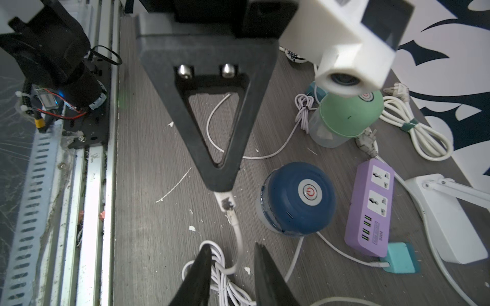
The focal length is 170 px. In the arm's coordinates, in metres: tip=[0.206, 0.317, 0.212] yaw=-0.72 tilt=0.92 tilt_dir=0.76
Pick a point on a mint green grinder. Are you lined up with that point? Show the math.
Mint green grinder: at (341, 118)
Going straight down, the gripper lands at: (223, 246)
Error right in the picture ~ 0.184 m
Error up in the picture ~ 0.179 m
Picture right, in the arm's axes = (cos(yaw), sin(yaw)) = (cos(-0.72), sin(-0.72)) = (0.752, -0.659)
Picture up, in the arm's axes = (-sin(yaw), cos(yaw)) = (0.659, 0.752)
Move = error right * picture right + error up * picture up = 0.184 * (0.752, -0.659) + 0.179 * (0.659, 0.752) = (0.256, 0.013) m
Goal = tip + move = (0.206, 0.317) + (0.256, 0.013) = (0.462, 0.330) m
Length of the move = sqrt(0.256**2 + 0.013**2) = 0.256 m
Lined up (within 0.02 m)? 0.256 >= 0.02, so no
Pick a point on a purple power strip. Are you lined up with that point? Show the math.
Purple power strip: at (370, 212)
Going straight down, the gripper lands at: (223, 246)
Error right in the picture ~ 0.243 m
Error up in the picture ~ 0.050 m
Picture right, in the arm's axes = (cos(yaw), sin(yaw)) = (cos(-0.72), sin(-0.72)) = (0.752, -0.659)
Picture up, in the arm's axes = (-sin(yaw), cos(yaw)) = (0.659, 0.752)
Move = error right * picture right + error up * picture up = 0.243 * (0.752, -0.659) + 0.050 * (0.659, 0.752) = (0.216, -0.123) m
Goal = tip + move = (0.206, 0.317) + (0.216, -0.123) = (0.422, 0.194) m
Length of the move = sqrt(0.216**2 + (-0.123)**2) = 0.249 m
Lined up (within 0.02 m)? 0.249 >= 0.02, so no
